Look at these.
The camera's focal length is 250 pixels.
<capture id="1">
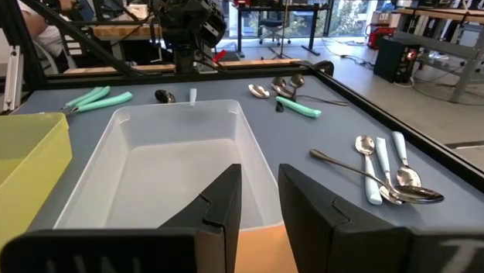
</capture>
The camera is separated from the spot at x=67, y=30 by 56.5 cm.
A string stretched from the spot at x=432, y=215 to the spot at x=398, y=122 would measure 21.4 cm.
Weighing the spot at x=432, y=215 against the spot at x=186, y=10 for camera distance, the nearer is the spot at x=432, y=215.
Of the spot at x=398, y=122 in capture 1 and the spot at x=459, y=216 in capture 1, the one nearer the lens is the spot at x=459, y=216 in capture 1.
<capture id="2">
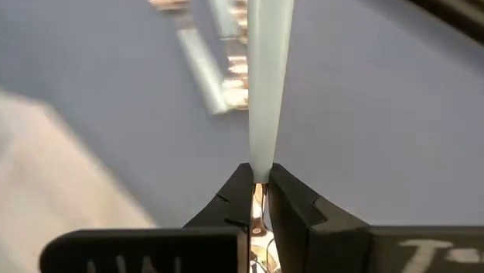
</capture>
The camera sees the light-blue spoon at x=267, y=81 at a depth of 8.4 cm.
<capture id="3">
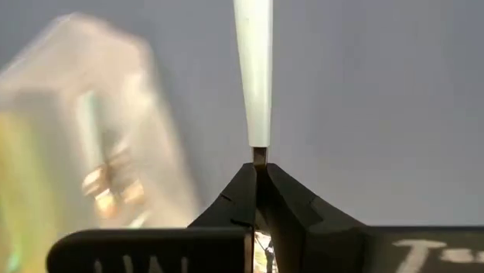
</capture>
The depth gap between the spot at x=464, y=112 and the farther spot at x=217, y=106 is 7.3 cm.
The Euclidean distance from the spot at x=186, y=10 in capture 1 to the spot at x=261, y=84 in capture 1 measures 28.4 cm.
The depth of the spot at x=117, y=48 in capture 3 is 26.3 cm.
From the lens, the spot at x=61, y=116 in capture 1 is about 35.3 cm away.
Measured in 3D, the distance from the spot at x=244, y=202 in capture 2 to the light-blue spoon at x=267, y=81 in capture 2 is 4.0 cm.
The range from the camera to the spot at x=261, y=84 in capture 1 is 66.3 cm.
